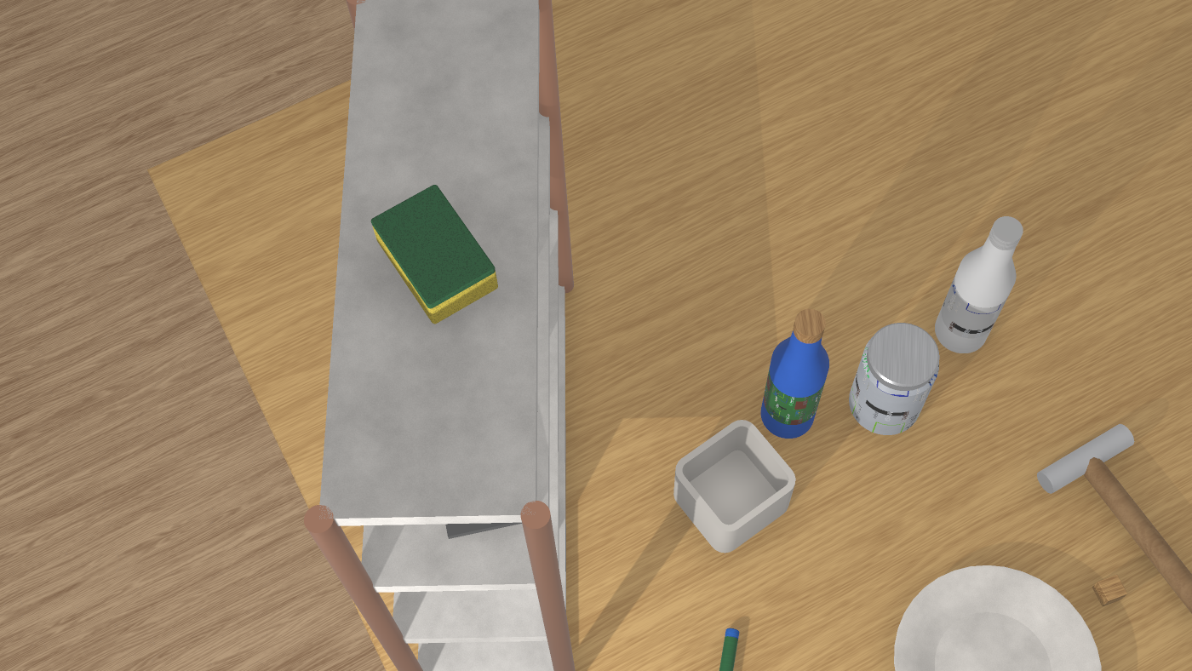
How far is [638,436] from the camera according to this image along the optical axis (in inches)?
63.64

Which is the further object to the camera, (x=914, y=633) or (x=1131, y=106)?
(x=1131, y=106)

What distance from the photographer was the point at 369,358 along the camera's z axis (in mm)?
1075

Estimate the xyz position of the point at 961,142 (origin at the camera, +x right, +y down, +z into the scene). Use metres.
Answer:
(0.448, -0.236, 1.775)

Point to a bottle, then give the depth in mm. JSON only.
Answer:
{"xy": [979, 289], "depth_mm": 1523}

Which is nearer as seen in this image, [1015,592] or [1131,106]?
[1015,592]

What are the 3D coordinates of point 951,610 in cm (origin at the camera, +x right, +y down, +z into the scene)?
(37.1, 28.7, 151.5)

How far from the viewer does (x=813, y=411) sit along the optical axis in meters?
1.564

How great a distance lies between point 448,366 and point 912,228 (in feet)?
2.714

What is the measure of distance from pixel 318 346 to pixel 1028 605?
83.3 centimetres

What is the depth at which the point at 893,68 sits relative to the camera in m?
1.825

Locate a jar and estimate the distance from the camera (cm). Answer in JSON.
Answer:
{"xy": [894, 378], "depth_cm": 149.4}

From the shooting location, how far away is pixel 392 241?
1081mm

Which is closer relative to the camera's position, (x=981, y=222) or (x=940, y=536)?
(x=940, y=536)

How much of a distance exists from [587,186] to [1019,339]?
1.766 ft

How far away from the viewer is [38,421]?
2461 millimetres

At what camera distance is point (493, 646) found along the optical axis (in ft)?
4.924

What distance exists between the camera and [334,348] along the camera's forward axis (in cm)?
107.9

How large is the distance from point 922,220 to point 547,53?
631mm
